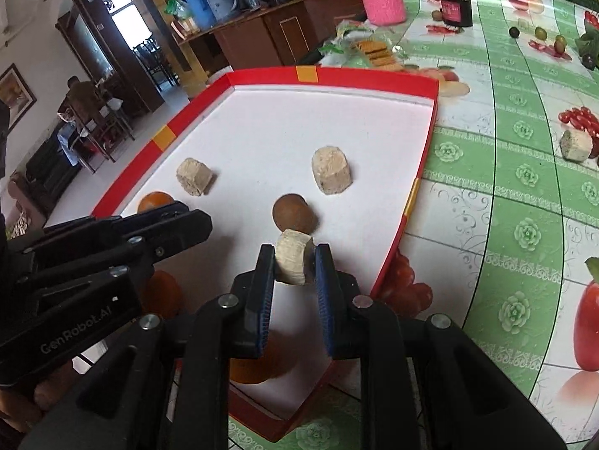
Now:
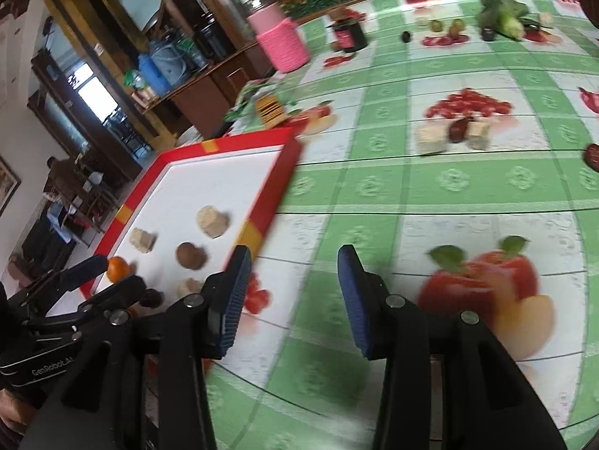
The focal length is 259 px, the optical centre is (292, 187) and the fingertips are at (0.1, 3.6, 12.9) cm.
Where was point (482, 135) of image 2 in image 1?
out of view
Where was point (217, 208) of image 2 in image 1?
[343, 152]
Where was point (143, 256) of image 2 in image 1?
[195, 199]
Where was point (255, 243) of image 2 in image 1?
[409, 214]
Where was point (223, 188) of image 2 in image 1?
[330, 129]
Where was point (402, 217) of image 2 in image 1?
[563, 219]
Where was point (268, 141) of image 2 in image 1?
[396, 87]
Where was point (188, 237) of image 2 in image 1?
[282, 185]
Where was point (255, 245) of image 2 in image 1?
[409, 217]
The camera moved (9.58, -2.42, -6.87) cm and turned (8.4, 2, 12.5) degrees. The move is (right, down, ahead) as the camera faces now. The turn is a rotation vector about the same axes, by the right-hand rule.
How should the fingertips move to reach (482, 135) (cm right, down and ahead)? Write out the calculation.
In image 1: out of view, so can't triangulate
Depth ≈ 15.3 cm
Right of the camera ≈ 14.3 cm
Down from the camera ≈ -3.9 cm
From the fingertips = (right, down, depth) - fingertips = (14.3, -3.9, 15.3) - (0.1, 3.6, 12.9) = (14.2, -7.5, 2.4) cm
Between the fingers? no
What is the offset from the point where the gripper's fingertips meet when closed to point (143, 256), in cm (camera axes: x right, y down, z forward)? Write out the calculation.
In image 1: (195, 199)
Lens distortion: too large to triangulate
Depth ≈ 26.9 cm
Right of the camera ≈ -18.2 cm
Down from the camera ≈ 8.4 cm
From the fingertips = (right, down, depth) - fingertips = (-18.2, 8.4, 26.9) - (0.1, 3.6, 12.9) = (-18.3, 4.8, 14.0) cm
Between the fingers? no
